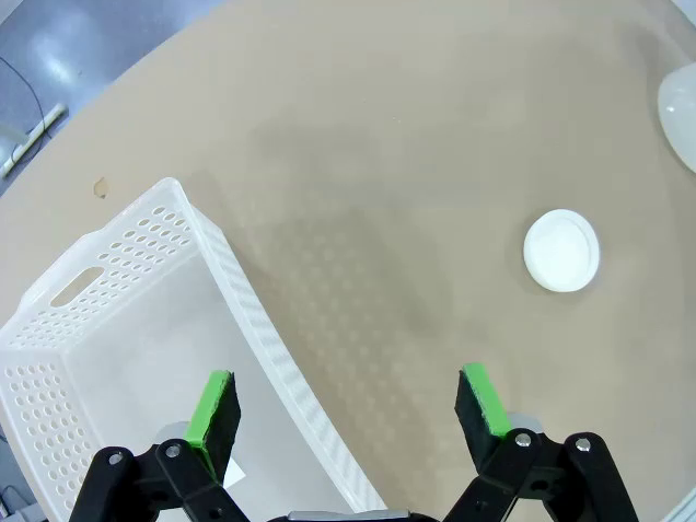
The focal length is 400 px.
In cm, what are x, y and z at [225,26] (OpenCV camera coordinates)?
(-10.7, -20.7, 29.6)

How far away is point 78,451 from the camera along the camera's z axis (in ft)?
0.747

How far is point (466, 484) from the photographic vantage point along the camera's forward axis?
0.748ft

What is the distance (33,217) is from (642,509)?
59.5cm

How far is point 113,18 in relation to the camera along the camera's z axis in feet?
4.581

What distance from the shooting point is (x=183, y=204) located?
19.2cm

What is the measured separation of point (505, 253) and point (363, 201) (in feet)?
0.328

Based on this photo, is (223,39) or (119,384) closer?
(119,384)

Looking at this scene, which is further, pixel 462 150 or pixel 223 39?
pixel 223 39

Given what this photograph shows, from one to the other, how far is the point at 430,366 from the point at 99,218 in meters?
0.280

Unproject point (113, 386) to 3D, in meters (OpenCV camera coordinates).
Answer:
(-0.182, 0.097, 0.259)

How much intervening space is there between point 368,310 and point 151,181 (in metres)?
0.194

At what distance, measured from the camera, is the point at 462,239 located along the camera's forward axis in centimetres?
25.1

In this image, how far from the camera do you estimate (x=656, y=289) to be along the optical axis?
231 mm

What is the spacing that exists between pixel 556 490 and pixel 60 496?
29.5 cm

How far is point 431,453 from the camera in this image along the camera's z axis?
234 mm

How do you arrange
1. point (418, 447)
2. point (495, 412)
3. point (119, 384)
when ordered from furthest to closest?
point (119, 384)
point (418, 447)
point (495, 412)

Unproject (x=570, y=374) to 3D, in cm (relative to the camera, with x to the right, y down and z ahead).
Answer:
(15.1, 7.7, 23.1)

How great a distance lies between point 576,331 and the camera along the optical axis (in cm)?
23.5

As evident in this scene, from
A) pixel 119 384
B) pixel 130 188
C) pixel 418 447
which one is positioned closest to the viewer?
pixel 418 447

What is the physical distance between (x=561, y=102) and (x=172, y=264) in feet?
1.035

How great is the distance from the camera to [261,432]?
0.799 ft
